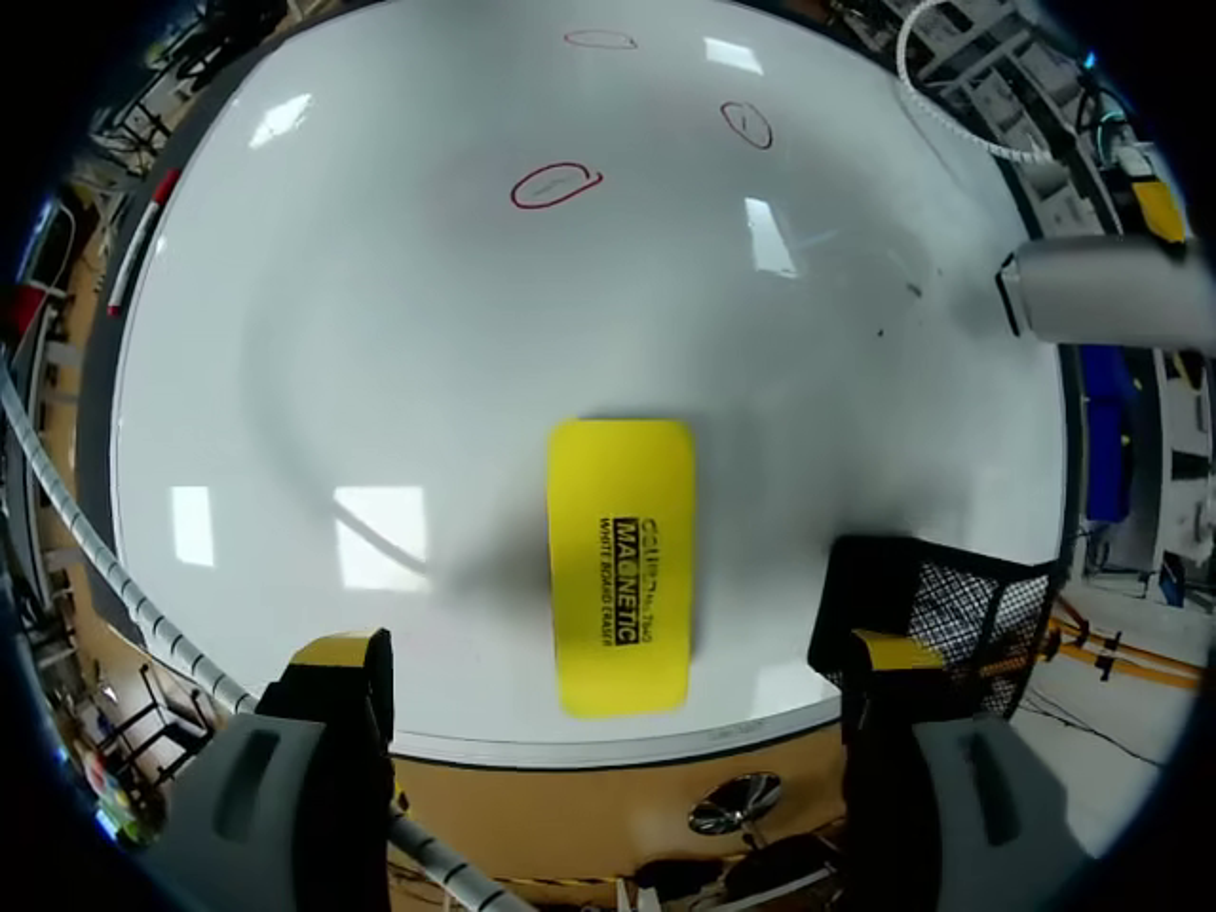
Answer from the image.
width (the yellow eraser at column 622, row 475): 4.8 cm
